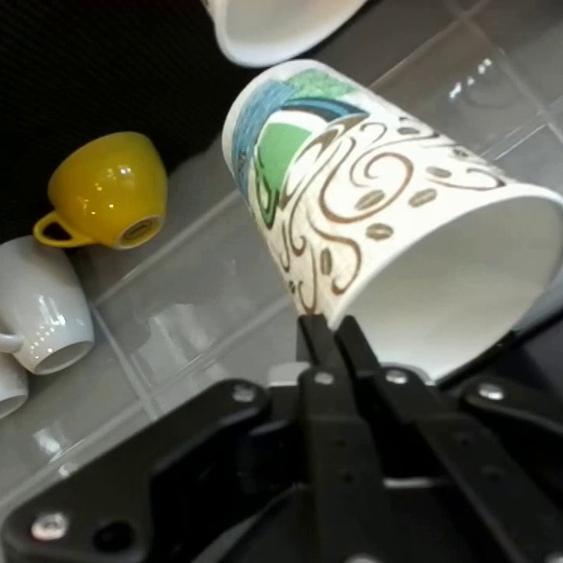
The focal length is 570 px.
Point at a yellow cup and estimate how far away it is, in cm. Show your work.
Location: (109, 178)
Opposite edges: (47, 189), (165, 191)
Span in pixels = sqrt((165 - 47)^2 + (191 - 189)^2) = 118 px
True span: about 9.1 cm
Depth = focal length * true span / span in pixels = 570 * 9.1 / 118 = 44.0 cm
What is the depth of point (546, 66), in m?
0.449
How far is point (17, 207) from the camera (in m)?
0.450
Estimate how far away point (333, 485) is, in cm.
8.6
